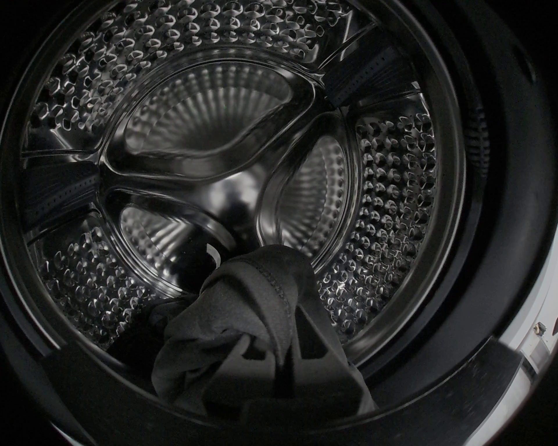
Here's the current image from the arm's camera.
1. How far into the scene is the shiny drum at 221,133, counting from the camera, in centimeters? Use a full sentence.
The shiny drum at 221,133 is at a depth of 19.9 centimeters.
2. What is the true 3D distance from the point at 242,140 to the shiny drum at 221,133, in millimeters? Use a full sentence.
The point at 242,140 and the shiny drum at 221,133 sit about 35 millimeters from each other.
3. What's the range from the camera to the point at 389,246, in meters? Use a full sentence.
Relative to the camera, the point at 389,246 sits at a depth of 0.229 meters.
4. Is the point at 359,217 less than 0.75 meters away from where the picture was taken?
Yes
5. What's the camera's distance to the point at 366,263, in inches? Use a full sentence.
From the viewpoint of this photo, the point at 366,263 is 10.3 inches away.
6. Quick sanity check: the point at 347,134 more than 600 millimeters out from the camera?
No
